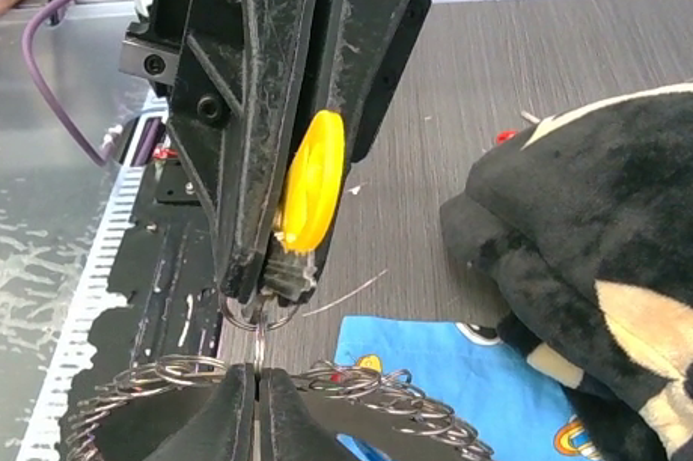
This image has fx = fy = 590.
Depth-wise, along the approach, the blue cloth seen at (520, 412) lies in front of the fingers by 12 cm.
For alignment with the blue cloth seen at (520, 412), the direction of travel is right.
